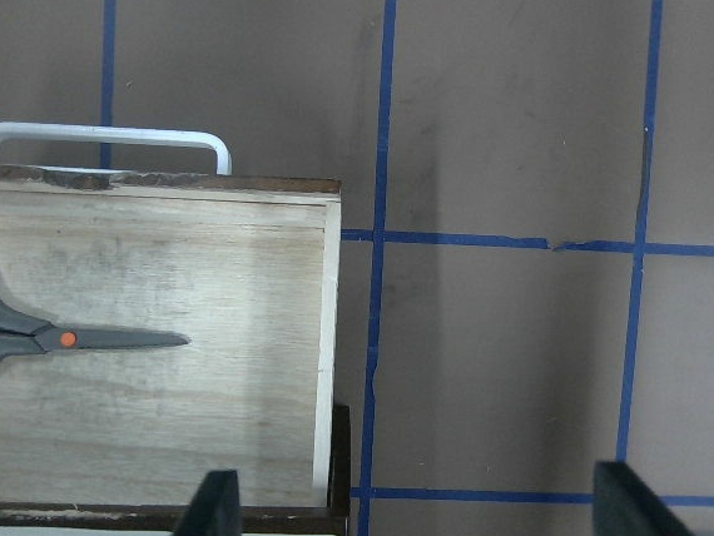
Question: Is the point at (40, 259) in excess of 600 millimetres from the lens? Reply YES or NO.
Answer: NO

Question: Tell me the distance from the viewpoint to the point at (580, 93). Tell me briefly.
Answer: 509 millimetres, roughly.

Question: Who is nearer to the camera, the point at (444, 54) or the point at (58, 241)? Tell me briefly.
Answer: Looks like the point at (58, 241).

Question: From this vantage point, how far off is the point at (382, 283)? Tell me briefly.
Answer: Looks like 522 millimetres.

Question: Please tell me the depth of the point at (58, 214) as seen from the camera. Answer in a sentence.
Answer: Its depth is about 409 millimetres.

